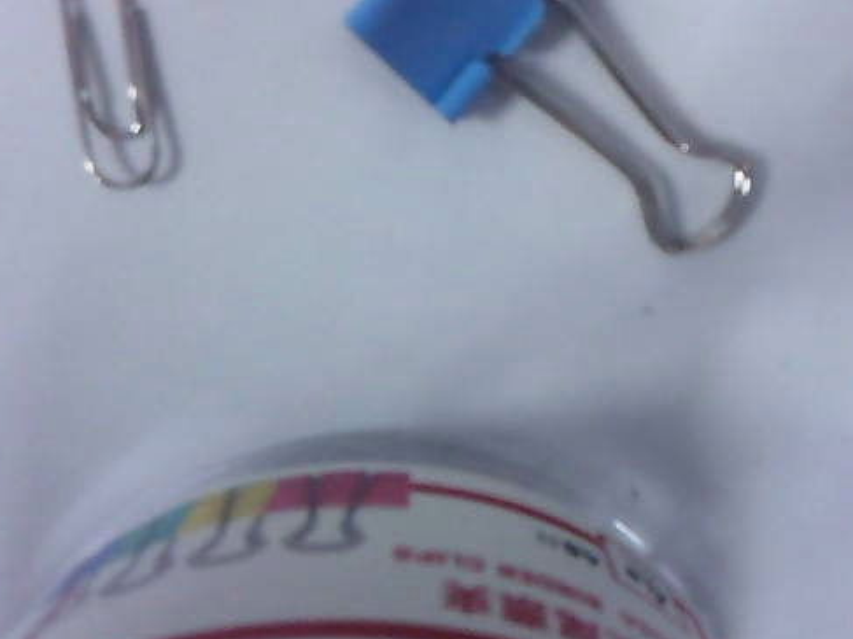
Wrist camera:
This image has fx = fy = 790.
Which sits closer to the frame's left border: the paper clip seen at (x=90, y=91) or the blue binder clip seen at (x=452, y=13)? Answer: the paper clip
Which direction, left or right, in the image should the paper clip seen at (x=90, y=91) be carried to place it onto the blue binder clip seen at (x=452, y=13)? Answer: right
